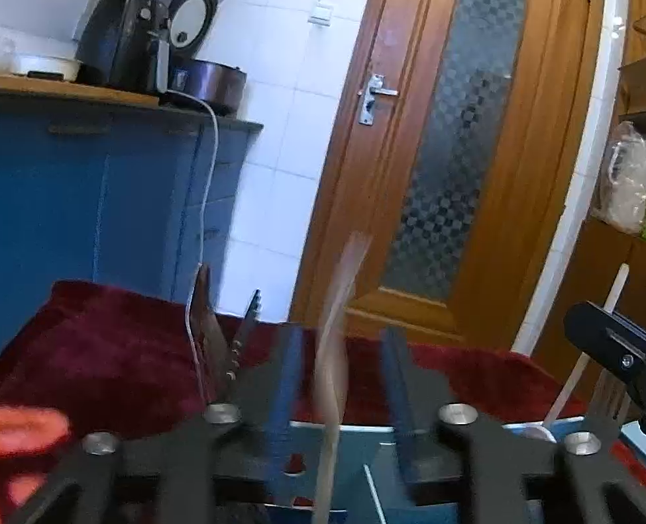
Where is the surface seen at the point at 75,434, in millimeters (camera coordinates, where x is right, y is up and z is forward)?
(-161, -115, 214)

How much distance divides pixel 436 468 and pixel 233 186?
1.432 meters

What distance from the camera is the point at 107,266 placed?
814 millimetres

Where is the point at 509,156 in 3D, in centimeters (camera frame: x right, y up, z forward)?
(63.8, 35.6, 126.8)

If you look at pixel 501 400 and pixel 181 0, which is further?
pixel 181 0

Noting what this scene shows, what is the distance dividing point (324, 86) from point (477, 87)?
53.3 cm

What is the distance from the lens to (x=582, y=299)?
1.044m

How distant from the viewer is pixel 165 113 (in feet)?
2.694

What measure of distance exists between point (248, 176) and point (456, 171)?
745 millimetres

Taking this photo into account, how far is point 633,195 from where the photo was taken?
0.945 meters

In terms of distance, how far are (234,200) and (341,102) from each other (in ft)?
1.727

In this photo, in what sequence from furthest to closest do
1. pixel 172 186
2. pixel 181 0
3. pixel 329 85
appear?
1. pixel 329 85
2. pixel 181 0
3. pixel 172 186

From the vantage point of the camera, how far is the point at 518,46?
1.158m

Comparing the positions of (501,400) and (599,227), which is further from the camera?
(599,227)

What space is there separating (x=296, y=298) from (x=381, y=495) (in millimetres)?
1370

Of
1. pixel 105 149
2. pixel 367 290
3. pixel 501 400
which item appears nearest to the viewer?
pixel 501 400

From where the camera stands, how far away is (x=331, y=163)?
1378mm

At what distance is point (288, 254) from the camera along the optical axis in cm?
151.6

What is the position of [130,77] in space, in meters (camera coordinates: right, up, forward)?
(-0.506, 0.463, 0.895)

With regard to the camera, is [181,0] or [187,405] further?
[181,0]

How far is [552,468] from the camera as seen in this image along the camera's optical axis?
0.065 metres

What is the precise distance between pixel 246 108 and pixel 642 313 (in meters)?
1.402

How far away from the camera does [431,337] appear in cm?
147.3
